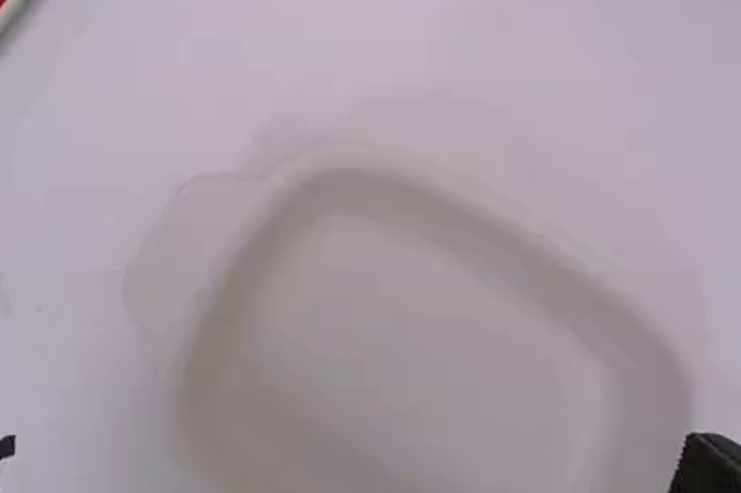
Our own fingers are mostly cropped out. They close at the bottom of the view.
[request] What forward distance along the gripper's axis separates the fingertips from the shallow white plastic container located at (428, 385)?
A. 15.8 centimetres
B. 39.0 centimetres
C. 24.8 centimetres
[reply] A
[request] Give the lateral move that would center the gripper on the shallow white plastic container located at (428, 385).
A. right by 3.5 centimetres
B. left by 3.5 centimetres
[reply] A
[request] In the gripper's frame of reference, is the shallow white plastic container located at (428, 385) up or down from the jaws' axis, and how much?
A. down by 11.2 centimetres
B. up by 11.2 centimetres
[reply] A
